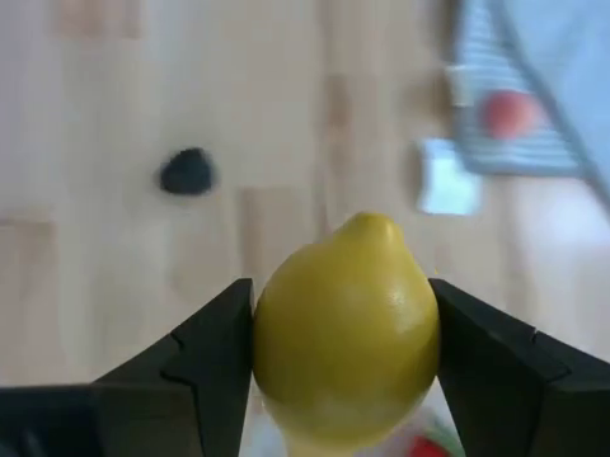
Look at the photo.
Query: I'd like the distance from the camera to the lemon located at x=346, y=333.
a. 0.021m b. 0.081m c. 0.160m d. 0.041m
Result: b.
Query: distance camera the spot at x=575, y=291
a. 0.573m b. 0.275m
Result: b.
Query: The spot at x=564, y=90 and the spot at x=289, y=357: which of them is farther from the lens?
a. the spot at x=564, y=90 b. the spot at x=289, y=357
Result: a.
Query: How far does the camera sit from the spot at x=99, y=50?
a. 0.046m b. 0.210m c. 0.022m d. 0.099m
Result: b.
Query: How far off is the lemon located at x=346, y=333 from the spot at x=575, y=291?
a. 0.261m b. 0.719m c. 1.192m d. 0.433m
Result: a.
